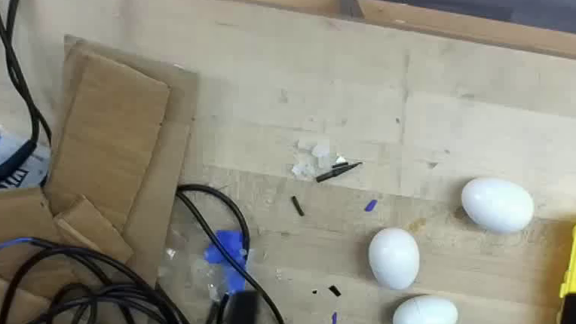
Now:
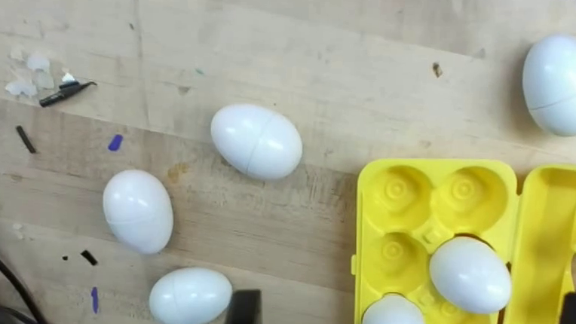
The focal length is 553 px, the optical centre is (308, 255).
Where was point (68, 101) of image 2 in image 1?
[337, 177]
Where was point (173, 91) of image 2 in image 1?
[423, 166]
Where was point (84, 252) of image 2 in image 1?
[331, 287]
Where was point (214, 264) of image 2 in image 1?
[438, 291]
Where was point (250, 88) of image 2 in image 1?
[486, 161]
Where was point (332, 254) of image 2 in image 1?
[533, 279]
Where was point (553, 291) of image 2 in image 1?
out of view
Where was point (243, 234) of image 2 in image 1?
[463, 268]
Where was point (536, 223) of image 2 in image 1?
out of view
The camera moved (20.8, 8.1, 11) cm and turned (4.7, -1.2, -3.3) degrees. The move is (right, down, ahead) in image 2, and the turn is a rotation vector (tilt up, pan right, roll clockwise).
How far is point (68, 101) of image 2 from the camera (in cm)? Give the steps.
In image 1: (337, 177)
Lens distortion: small
Without the rotation = (337, 177) rotated by (-4.7, 1.2, 3.3) degrees = (351, 225)
Disparity in x = 351 - 68 = 283 px
Pixels from centre = 351 - 308 = 43 px
Depth = (focal length × move right - pixels from centre × move ahead) / disparity = (553 × 20.8 - 43 × 11) / 283 = (11502.4 - 473) / 283 = 11029.4 / 283 = 39.0 cm
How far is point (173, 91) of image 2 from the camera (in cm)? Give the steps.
In image 1: (423, 166)
Lens distortion: small
Without the rotation = (423, 166) rotated by (-4.7, 1.2, 3.3) degrees = (438, 219)
Disparity in x = 438 - 173 = 265 px
Pixels from centre = 438 - 308 = 130 px
Depth = (focal length × move right - pixels from centre × move ahead) / disparity = (553 × 20.8 - 130 × 11) / 265 = (11502.4 - 1430) / 265 = 10072.4 / 265 = 38.0 cm
